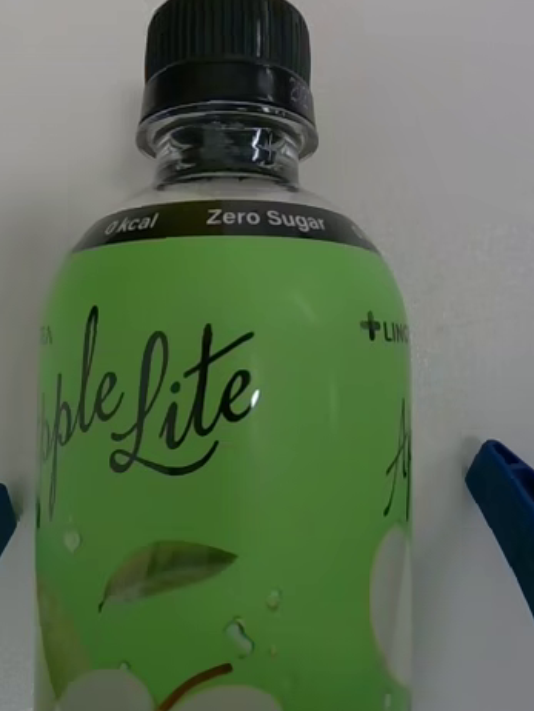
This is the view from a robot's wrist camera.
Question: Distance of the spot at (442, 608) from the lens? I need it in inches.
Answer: 5.5

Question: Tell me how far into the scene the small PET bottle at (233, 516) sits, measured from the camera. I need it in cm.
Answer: 7.7

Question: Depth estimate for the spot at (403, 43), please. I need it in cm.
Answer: 13.9

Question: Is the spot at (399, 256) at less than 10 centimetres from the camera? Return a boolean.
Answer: false

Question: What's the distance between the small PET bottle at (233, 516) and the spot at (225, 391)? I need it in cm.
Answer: 1.6

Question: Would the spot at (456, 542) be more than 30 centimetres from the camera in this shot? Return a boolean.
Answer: false

